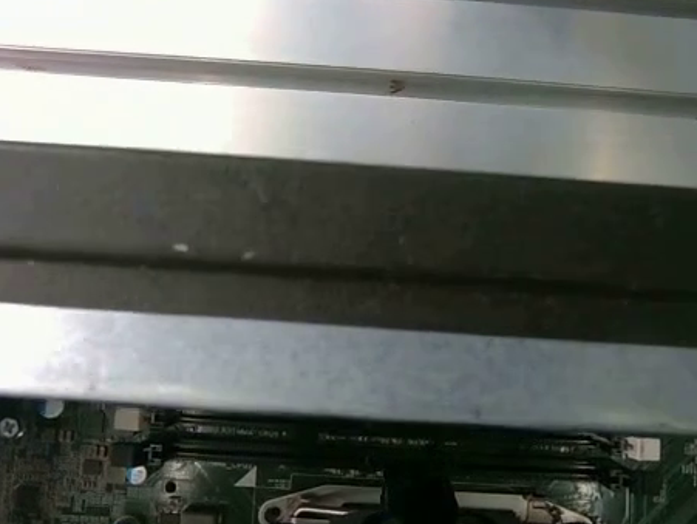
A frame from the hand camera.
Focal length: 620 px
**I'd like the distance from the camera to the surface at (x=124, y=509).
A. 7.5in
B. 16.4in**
A

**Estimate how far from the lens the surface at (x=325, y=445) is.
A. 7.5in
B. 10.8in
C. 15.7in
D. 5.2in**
A

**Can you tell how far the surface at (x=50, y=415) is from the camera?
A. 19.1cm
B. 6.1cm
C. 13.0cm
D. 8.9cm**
A

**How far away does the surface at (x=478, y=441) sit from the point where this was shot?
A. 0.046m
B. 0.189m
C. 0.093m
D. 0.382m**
B

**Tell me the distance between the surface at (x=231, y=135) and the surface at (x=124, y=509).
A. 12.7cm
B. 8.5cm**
A

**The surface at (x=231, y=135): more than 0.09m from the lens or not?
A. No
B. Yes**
B

